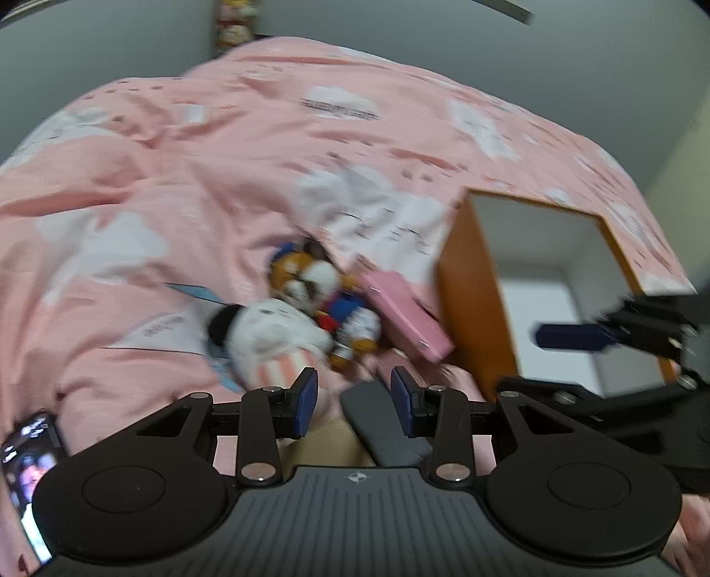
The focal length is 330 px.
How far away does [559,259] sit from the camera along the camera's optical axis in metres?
0.42

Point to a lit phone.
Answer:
[26,462]

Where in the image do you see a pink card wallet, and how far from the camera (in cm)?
[404, 315], 29.8 cm

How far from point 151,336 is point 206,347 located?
0.06m

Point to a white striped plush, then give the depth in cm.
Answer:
[275, 341], 25.2 cm

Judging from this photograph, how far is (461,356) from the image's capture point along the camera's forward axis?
0.30 m

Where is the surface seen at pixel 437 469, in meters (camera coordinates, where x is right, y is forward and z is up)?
(0.017, 0.060, -0.036)

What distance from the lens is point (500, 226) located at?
1.170 feet

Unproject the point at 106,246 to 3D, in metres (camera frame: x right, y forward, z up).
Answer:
(-0.238, 0.248, 0.047)

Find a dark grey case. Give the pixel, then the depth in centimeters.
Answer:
(381, 421), 23.0 centimeters

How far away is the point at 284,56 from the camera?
812mm

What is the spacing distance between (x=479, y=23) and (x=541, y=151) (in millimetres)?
1148

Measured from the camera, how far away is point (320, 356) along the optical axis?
0.862 ft

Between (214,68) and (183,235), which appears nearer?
(183,235)

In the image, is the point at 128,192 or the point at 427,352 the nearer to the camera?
the point at 427,352

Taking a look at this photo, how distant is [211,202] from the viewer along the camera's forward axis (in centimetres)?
34.5

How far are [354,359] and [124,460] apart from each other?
0.24 metres

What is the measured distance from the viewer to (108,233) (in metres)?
0.26

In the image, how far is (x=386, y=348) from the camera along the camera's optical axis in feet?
1.01

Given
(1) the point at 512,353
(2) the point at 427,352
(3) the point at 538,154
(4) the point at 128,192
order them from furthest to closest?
1. (3) the point at 538,154
2. (4) the point at 128,192
3. (2) the point at 427,352
4. (1) the point at 512,353

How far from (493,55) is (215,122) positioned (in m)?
1.79
